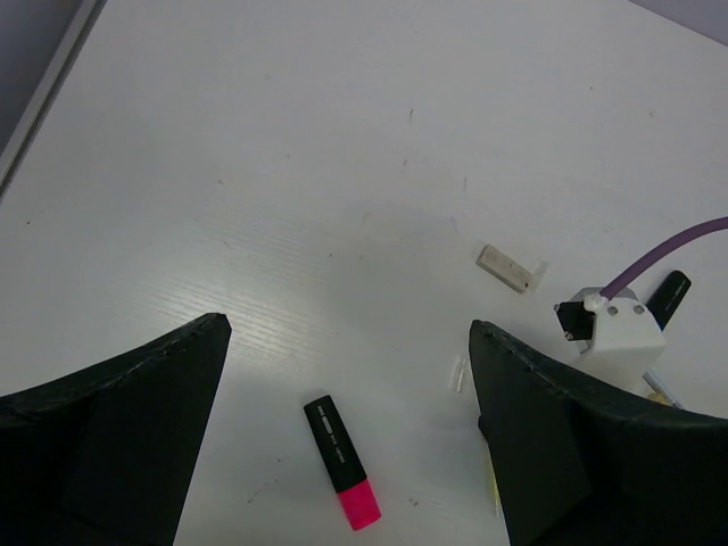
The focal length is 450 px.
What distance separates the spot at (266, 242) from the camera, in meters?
About 0.385 meters
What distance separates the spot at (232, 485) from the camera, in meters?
About 0.344 meters
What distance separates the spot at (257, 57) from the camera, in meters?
About 0.416 meters
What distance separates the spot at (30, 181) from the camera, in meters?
About 0.352 meters
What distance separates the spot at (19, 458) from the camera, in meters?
About 0.062 meters
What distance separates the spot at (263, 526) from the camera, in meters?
About 0.343 meters
